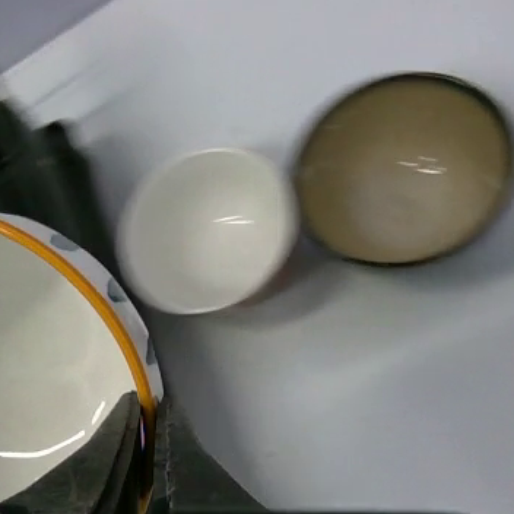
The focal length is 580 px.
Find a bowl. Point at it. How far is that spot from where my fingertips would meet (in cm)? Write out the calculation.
Where the fingertips would meet: at (151, 407), depth ≈ 14.9 cm
Bowl: at (208, 229), depth ≈ 41.3 cm
Forward = object depth − fingertip depth = 41.3 − 14.9 = 26.4 cm
Right of the fingertips ≈ 3.1 cm
Down from the fingertips ≈ -9.5 cm
Total distance = √(forward² + right² + down²) = √(26.4² + 3.1² + (-9.5)²) = 28.2 cm
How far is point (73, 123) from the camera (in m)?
0.509
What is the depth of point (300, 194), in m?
0.354
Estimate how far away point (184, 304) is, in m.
0.377
